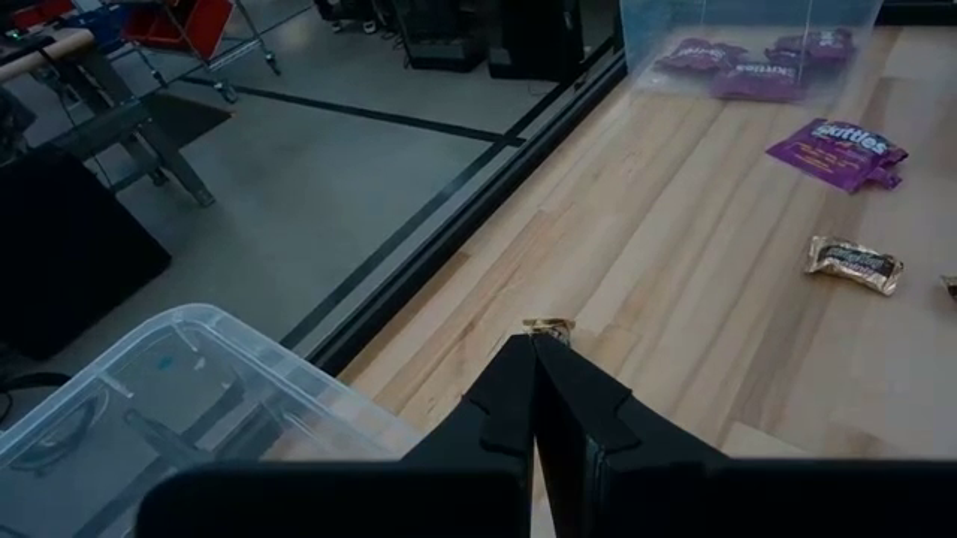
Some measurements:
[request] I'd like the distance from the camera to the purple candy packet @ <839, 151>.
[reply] It's 15.5 inches away.
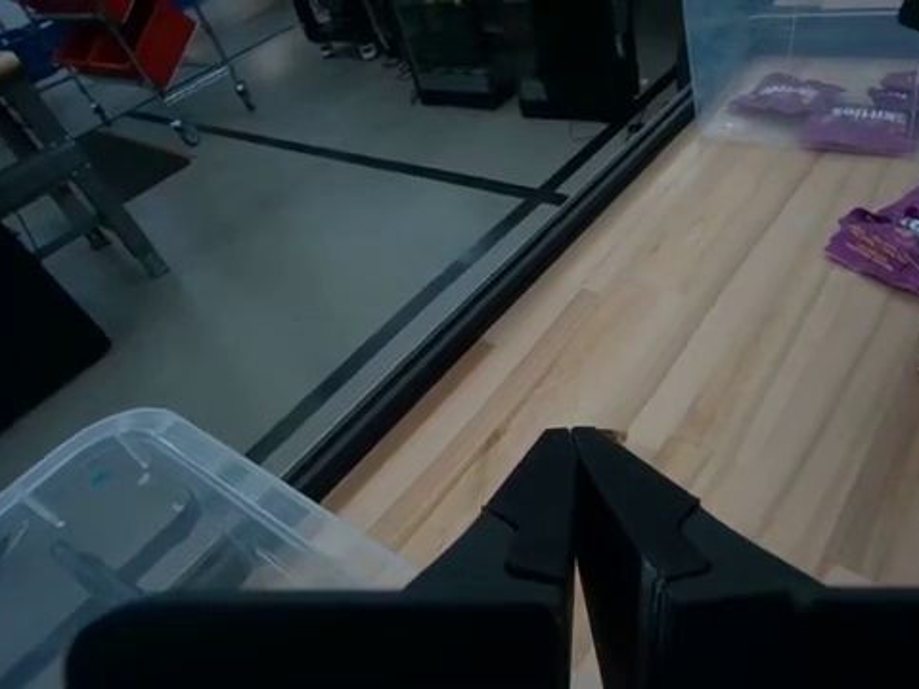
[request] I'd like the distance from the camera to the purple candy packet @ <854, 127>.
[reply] It's 19.1 inches away.
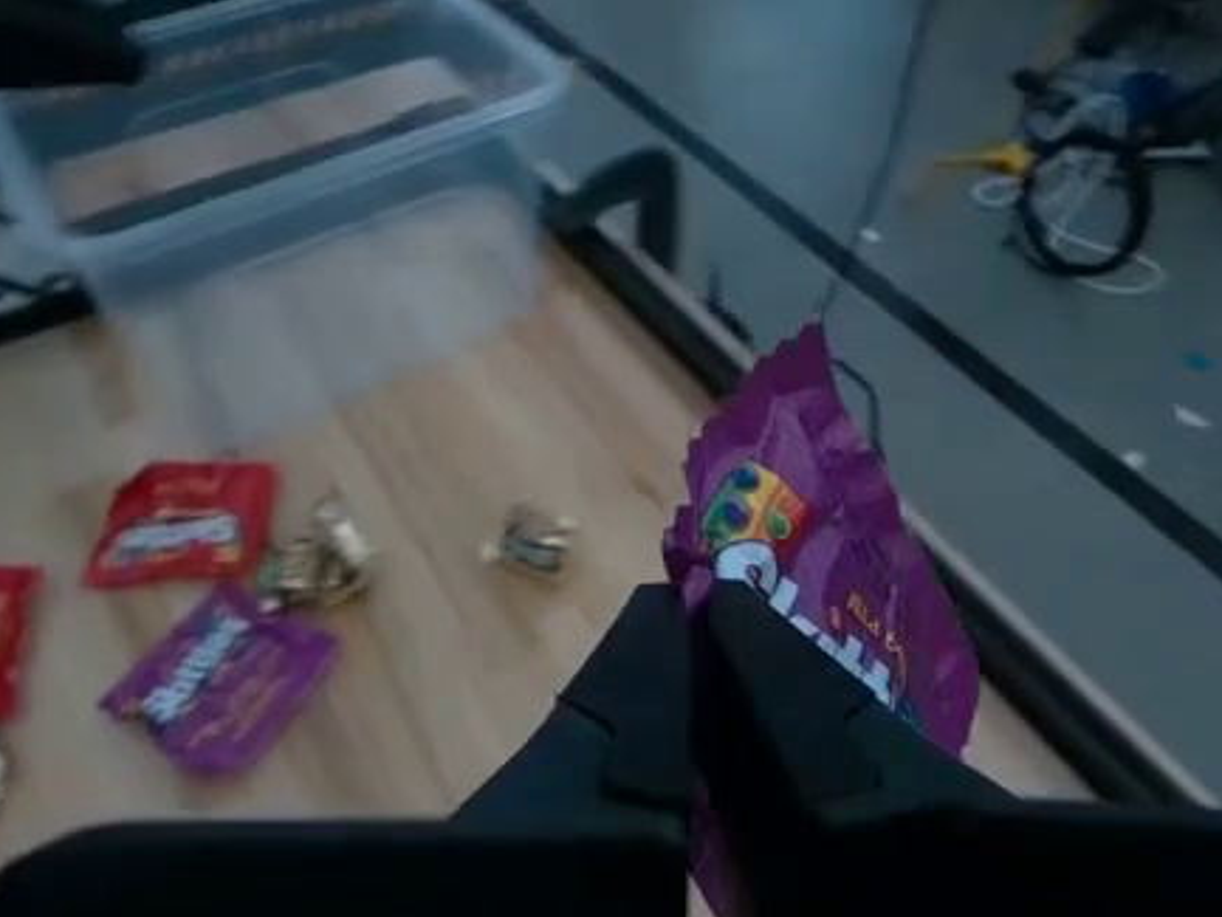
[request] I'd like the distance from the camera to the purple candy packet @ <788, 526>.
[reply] It's 4.6 inches away.
